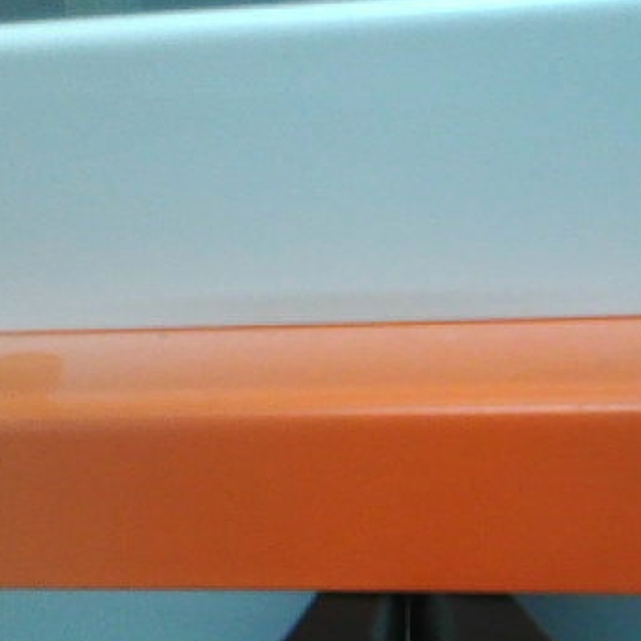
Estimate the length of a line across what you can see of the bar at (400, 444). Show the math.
Actual span ≈ 3.0 cm
Endpoints: (400, 324), (400, 588)
Apparent span = 588 - 324 = 264 px
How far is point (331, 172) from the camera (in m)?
0.102
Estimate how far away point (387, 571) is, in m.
0.091
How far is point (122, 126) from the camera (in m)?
0.102
